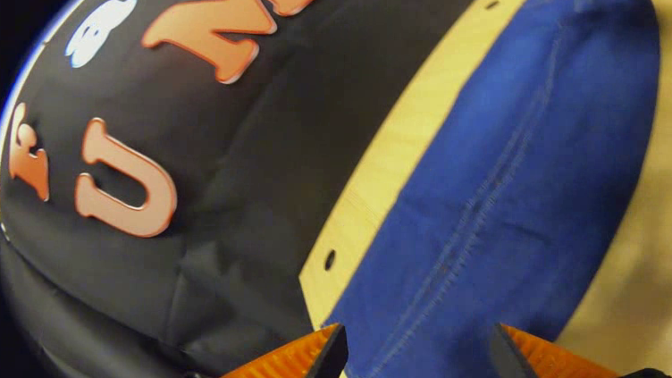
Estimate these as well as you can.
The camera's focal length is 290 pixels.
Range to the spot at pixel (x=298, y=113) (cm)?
71.3 cm.

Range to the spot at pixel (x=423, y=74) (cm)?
72.0 cm.

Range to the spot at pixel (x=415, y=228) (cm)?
42.3 cm.

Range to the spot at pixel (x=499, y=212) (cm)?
28.6 cm.

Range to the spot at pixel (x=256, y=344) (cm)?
66.6 cm.

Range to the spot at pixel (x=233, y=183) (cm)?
72.0 cm.

